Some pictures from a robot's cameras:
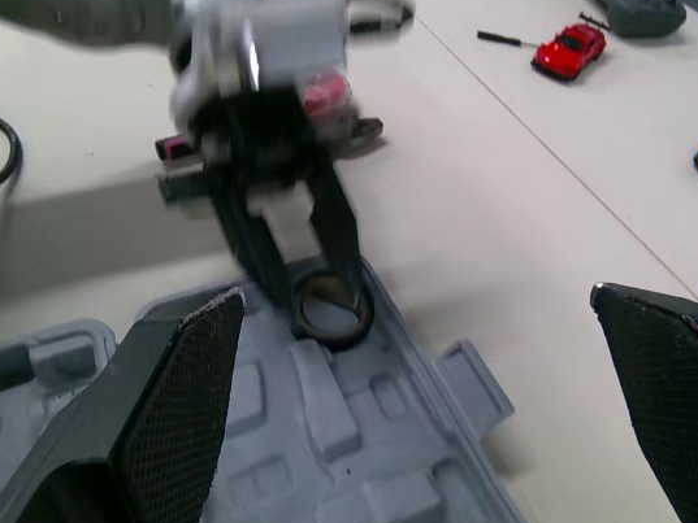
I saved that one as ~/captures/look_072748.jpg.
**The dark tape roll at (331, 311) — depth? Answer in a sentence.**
Its depth is about 10.5 inches.

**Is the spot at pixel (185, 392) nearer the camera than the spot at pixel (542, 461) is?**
yes

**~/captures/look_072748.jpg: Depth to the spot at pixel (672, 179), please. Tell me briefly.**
Depth: 15.2 inches.

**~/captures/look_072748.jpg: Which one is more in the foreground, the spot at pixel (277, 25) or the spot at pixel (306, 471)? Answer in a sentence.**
The spot at pixel (277, 25) is in front.

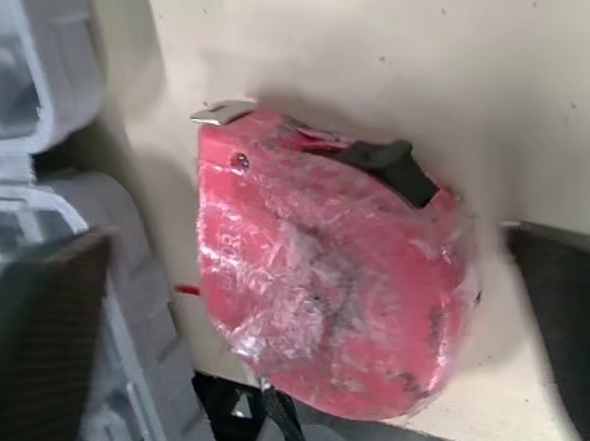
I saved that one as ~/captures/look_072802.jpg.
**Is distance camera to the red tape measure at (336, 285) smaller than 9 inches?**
yes

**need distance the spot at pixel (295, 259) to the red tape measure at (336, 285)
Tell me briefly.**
0.4 inches or so.

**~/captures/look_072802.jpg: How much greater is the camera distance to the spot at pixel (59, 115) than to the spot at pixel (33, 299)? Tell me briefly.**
Just about 2.4 inches.

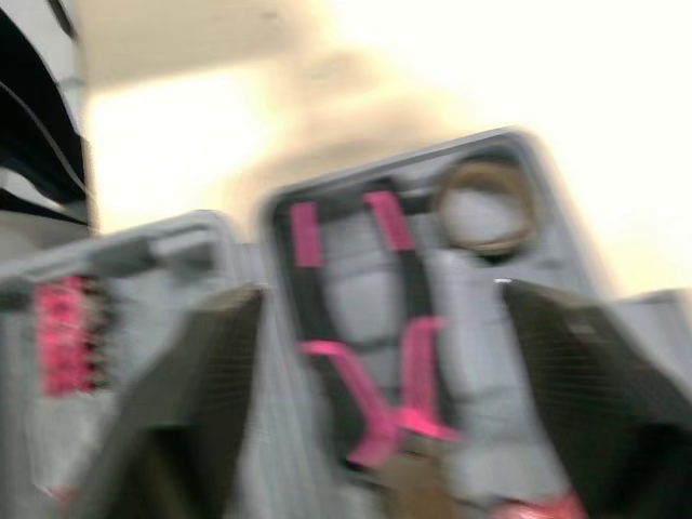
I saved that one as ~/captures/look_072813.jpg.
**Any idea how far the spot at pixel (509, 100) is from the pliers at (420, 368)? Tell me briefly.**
approx 5.2 inches

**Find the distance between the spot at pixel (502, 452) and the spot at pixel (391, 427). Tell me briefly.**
Best guess: 1.6 inches.

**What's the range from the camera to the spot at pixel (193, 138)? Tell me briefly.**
Depth: 8.2 inches.

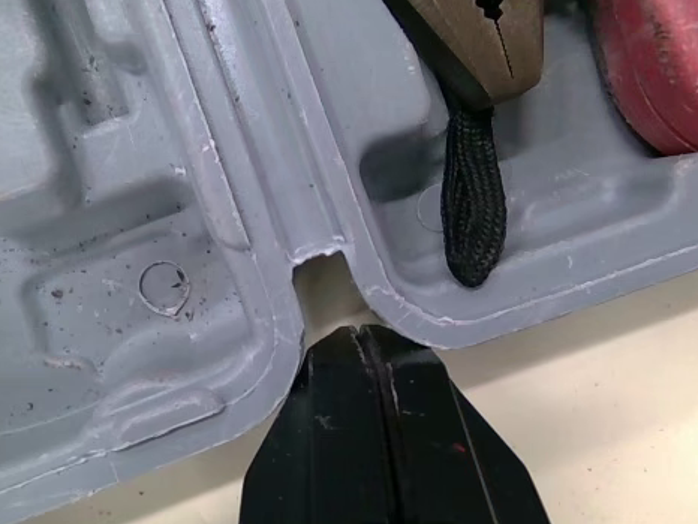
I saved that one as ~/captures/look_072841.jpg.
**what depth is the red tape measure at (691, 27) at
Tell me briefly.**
3.6 inches from the camera.

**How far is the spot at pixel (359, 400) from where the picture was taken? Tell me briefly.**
Looks like 2.9 inches.

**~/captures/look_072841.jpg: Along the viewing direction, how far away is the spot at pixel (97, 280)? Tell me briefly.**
Maybe 3.8 inches.

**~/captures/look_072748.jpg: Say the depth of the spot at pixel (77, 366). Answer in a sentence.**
The spot at pixel (77, 366) sits about 9.3 inches away.

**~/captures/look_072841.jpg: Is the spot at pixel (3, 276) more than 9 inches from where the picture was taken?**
no

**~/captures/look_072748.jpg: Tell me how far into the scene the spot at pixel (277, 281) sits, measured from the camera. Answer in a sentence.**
Its depth is about 9.0 inches.

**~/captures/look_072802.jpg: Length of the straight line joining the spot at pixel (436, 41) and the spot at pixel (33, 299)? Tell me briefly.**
~2.9 inches

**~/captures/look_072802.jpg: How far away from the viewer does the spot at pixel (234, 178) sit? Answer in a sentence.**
That's 4.3 inches.

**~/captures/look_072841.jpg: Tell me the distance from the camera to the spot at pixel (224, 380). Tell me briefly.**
About 3.3 inches.

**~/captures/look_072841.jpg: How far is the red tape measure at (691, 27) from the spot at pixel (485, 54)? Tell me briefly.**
Estimated: 1.2 inches.

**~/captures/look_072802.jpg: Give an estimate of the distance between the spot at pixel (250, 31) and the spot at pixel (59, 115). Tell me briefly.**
approx 2.0 inches

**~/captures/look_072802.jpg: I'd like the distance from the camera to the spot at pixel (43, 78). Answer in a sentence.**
It's 4.9 inches away.

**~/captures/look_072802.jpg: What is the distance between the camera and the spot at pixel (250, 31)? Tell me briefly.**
Approximately 4.6 inches.

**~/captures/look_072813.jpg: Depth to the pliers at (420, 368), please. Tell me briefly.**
Depth: 6.3 inches.

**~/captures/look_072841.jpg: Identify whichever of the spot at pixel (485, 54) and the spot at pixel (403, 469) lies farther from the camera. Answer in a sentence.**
The spot at pixel (485, 54) lies farther out.

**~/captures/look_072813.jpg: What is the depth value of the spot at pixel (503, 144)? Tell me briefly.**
Approximately 7.0 inches.

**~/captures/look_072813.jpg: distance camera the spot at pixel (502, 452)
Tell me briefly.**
6.0 inches from the camera.

